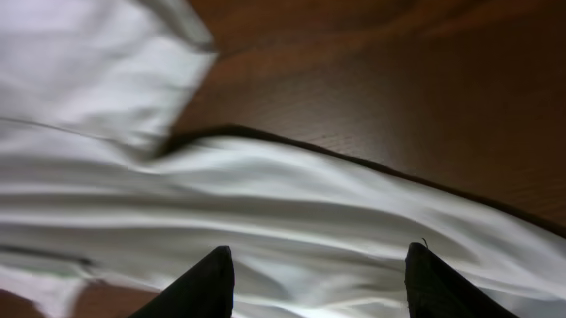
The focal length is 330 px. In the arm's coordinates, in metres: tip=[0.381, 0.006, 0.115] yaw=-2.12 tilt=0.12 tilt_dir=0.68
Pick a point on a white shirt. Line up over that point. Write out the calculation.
White shirt: at (299, 213)
Where the gripper would land: (340, 132)
Error right in the image ≈ -0.029 m
Error up in the image ≈ -0.066 m
Image right, in the arm's axes = (cos(yaw), sin(yaw)) = (cos(-2.12), sin(-2.12)) = (-0.522, -0.853)
Image up, in the arm's axes = (-sin(yaw), cos(yaw)) = (0.853, -0.522)
Move = error right × image right + error up × image up = -0.029 × (-0.522, -0.853) + (-0.066) × (0.853, -0.522) = (-0.041, 0.059) m
Goal = tip + move = (0.381, 0.006) + (-0.041, 0.059) = (0.340, 0.065) m
Distance to move = √((-0.041)² + 0.059²) = 0.072 m
Lined up to begin with (within 0.02 m)? 0.072 ≥ 0.02, so no
